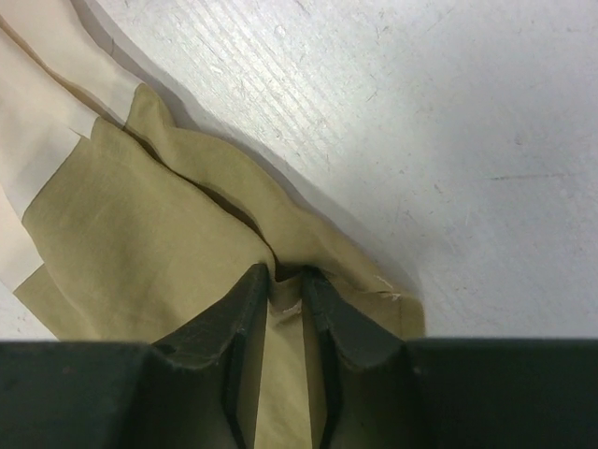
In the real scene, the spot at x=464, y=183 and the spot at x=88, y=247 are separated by 138 mm, point to point.
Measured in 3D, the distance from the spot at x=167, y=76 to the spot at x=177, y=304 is 90 mm.
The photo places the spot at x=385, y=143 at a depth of 126 mm.
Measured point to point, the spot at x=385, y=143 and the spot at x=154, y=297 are 111 mm apart.
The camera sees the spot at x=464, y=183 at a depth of 124 mm.
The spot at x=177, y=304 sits 170 mm from the camera.
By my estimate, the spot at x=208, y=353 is 70 mm from the camera.
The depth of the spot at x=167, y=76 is 138 mm.
